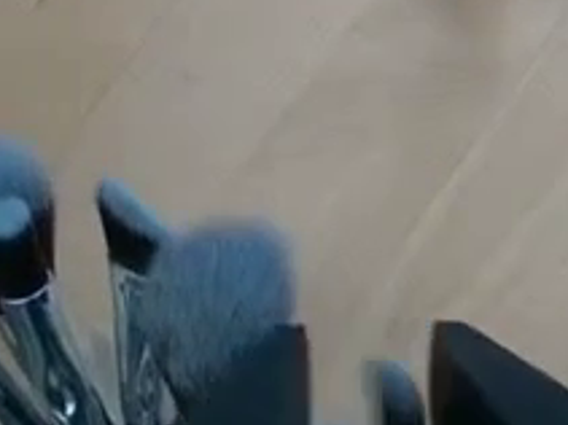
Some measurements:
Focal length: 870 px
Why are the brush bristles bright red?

The bristles aren't red; they look blue.

In three-dimensional space, how far apart are the makeup brushes @ column 25, row 291 and the spot at pixel column 429, row 264? No need to be exact. Say it as you would aloud.

Thirteen centimetres.

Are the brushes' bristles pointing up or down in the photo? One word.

Up

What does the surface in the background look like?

It is a light tan, wood-like surface.

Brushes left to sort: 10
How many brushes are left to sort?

10 brushes

